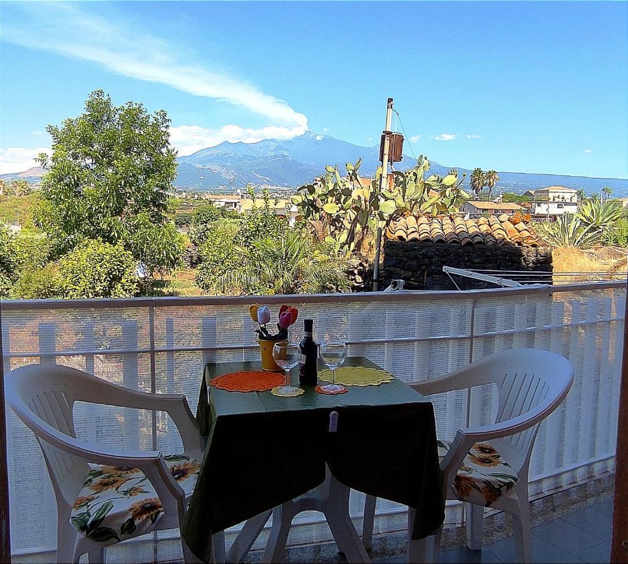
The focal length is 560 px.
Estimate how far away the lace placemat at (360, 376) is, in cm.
189.3
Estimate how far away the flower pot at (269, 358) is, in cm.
193.9
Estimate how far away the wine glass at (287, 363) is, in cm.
176.4
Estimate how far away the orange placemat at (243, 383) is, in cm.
181.9
